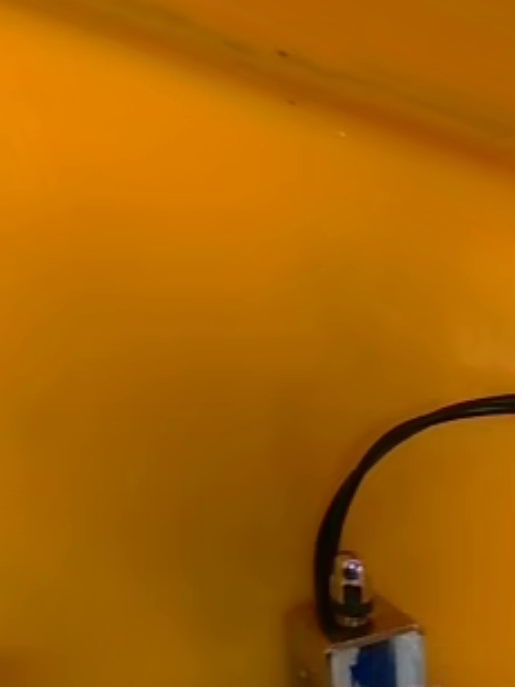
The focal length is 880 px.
Tell me the distance between the surface at column 88, row 480 and the surface at column 86, row 86. (in cm)
Answer:
5.7 cm
Does the camera see the surface at column 86, row 86 at a greater distance than the surface at column 489, row 173? Reply YES or NO.
Answer:
NO
quick check: the surface at column 265, row 36 or the surface at column 422, row 551 closer to cam?
Answer:
The surface at column 265, row 36
If I'm looking through this camera, how far away is the surface at column 88, row 480? (in cm)
Answer:
12.7 cm
What depth does the camera see the surface at column 437, row 182 at? (in cm)
Answer:
14.4 cm
